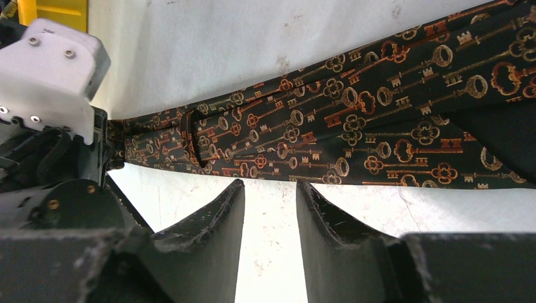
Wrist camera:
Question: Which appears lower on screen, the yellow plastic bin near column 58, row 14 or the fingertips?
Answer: The fingertips are lower in the camera image.

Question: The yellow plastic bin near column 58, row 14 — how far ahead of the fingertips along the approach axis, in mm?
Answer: 209 mm from the fingertips.

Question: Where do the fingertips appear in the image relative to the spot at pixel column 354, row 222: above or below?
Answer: The fingertips appear above the spot at pixel column 354, row 222 in the image.

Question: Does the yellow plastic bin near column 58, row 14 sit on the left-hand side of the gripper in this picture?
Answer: Yes

